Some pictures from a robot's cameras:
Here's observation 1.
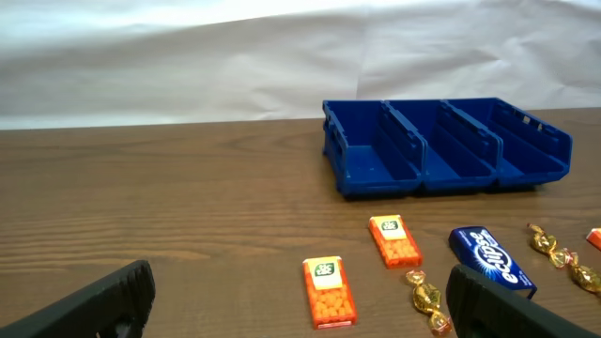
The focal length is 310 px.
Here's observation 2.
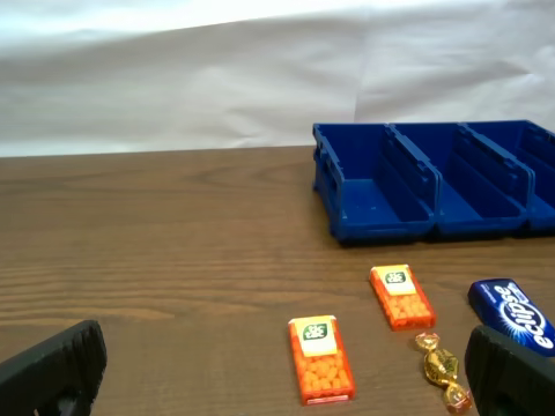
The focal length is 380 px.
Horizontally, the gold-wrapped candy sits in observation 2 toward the right.
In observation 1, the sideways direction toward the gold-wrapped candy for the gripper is right.
